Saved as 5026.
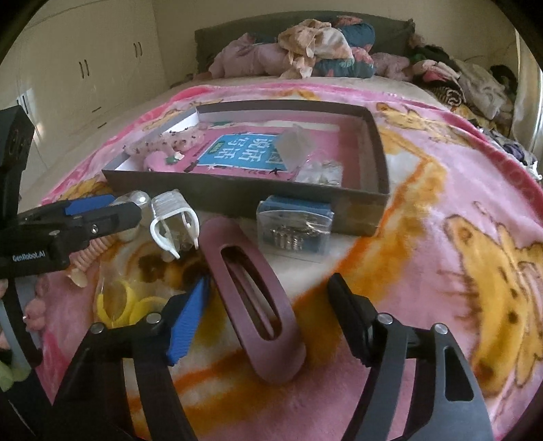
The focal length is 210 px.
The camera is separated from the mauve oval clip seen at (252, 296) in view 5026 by 105 mm.
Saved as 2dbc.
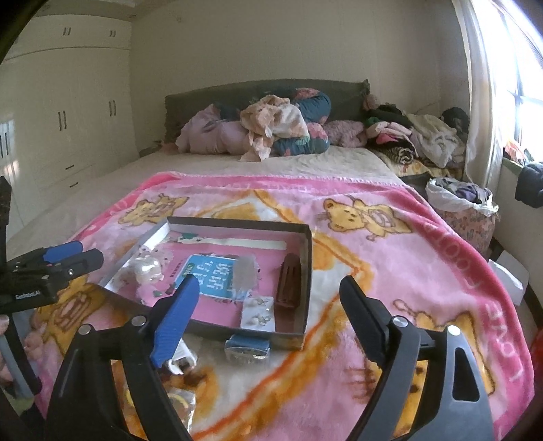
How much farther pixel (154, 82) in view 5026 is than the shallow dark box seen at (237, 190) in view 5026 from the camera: 1847 mm.
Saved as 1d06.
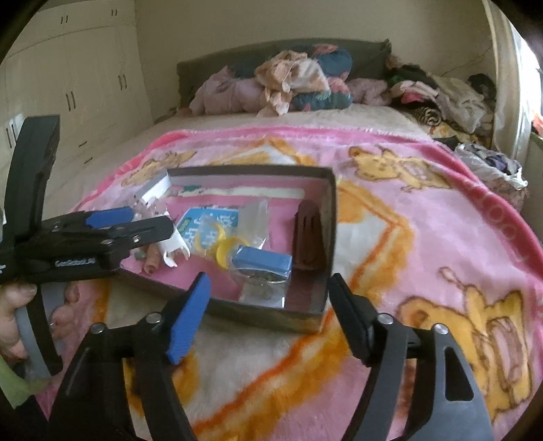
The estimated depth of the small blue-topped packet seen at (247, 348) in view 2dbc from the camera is 177 mm.
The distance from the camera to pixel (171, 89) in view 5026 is 1328 mm.
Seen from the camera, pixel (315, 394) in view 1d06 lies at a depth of 103 mm.
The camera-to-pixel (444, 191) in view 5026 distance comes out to 158 mm.
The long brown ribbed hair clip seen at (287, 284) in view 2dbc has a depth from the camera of 283 mm.
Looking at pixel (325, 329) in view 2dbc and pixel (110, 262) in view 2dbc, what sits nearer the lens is pixel (325, 329) in view 2dbc.
